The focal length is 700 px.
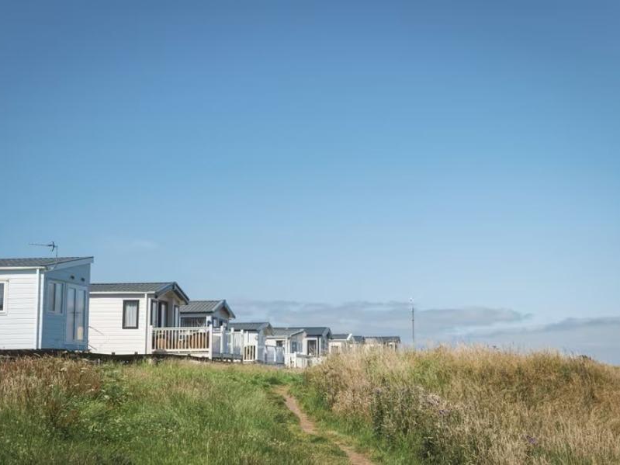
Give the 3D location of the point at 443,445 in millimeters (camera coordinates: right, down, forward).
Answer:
(2152, 3430, 11323)

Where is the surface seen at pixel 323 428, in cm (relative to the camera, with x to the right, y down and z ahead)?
(30, 419, 1496)

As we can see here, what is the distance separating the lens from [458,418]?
11888mm

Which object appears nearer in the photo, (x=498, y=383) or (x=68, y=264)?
(x=498, y=383)

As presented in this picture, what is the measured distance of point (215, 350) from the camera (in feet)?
124

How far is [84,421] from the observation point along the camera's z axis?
34.8 ft

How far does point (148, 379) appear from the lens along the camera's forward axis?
53.0 feet

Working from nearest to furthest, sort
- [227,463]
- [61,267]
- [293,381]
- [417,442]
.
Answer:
[227,463]
[417,442]
[293,381]
[61,267]

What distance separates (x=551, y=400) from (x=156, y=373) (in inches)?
394

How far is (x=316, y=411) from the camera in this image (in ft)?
56.6

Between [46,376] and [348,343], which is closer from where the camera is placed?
[46,376]

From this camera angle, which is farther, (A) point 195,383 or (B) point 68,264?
(B) point 68,264

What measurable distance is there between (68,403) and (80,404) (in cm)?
55

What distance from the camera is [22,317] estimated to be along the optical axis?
30.3 meters

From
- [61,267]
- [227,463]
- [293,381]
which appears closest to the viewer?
[227,463]

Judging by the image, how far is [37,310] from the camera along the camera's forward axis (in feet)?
99.0

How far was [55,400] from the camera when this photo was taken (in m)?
10.4

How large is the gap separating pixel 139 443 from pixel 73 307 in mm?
25359

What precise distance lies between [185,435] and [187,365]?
47.9ft

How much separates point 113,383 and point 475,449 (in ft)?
22.9

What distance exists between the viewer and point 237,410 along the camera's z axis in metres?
13.6

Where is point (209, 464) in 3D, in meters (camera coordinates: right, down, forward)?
(-1.27, 2.91, 8.79)

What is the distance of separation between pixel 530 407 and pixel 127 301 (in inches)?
1110
